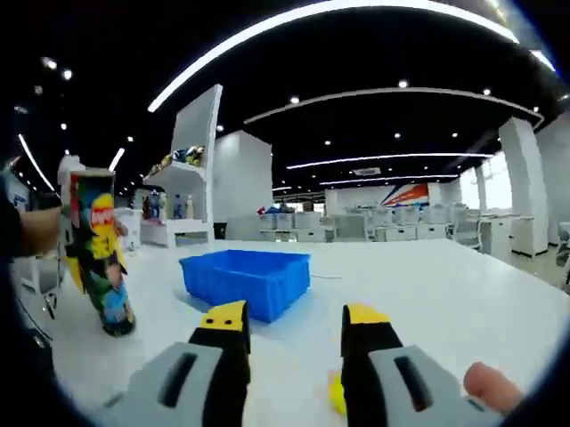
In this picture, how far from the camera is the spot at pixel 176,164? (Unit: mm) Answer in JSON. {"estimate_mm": 1023}
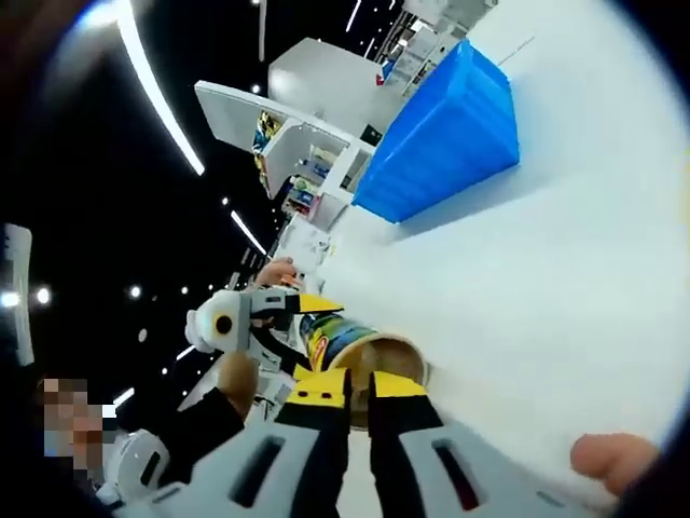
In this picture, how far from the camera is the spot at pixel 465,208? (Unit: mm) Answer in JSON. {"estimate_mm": 185}
